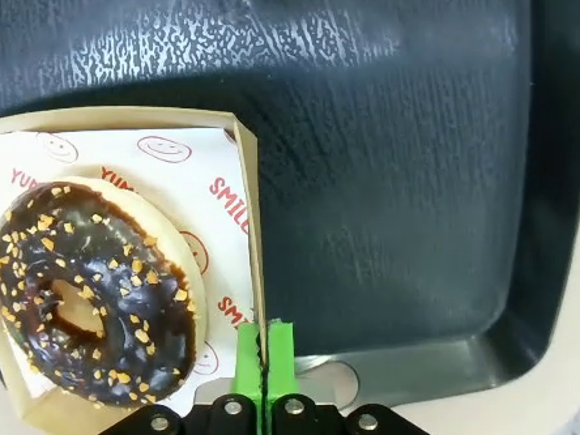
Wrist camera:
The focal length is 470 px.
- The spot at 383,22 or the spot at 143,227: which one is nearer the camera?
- the spot at 143,227
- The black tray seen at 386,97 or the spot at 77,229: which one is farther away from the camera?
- the black tray seen at 386,97
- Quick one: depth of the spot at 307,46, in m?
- approx. 0.179 m
